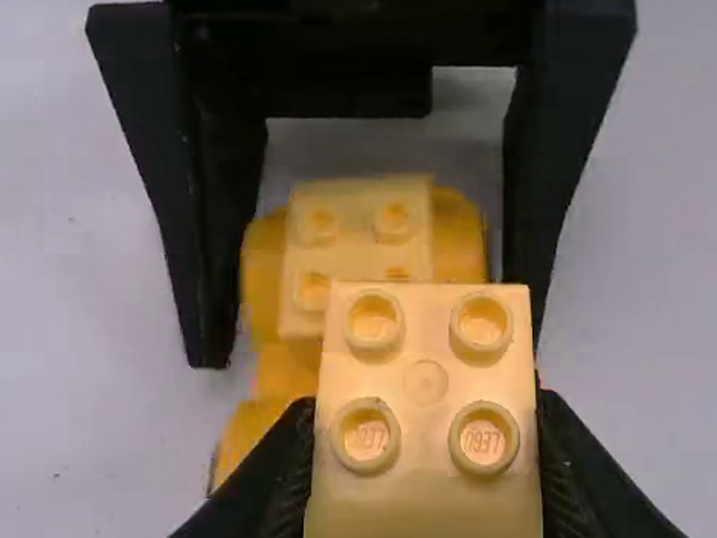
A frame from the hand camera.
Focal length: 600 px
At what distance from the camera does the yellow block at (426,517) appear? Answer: 77 millimetres.
